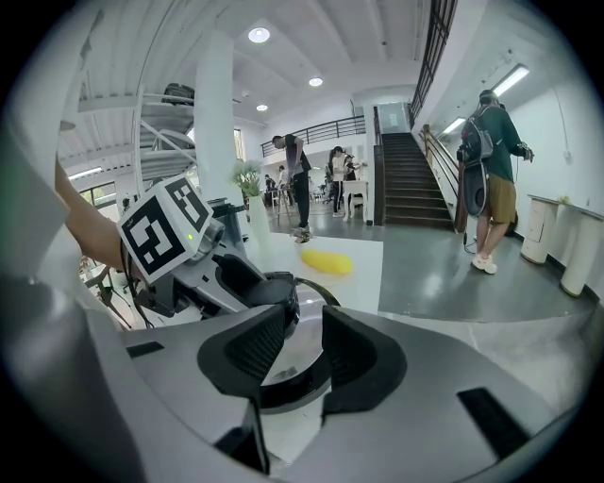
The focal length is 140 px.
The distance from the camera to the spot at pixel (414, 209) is 2.118m.
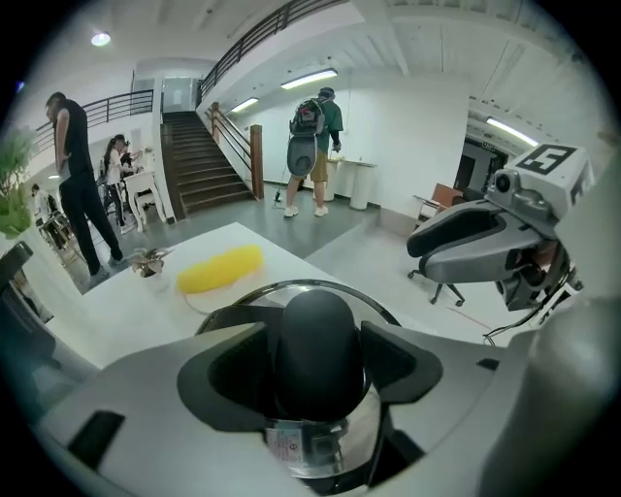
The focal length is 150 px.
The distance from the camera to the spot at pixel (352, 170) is 2.435m.
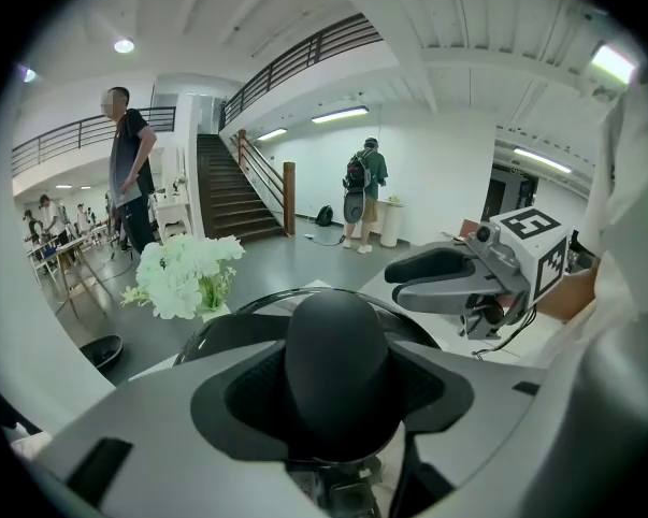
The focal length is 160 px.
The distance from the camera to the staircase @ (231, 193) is 2.895m.
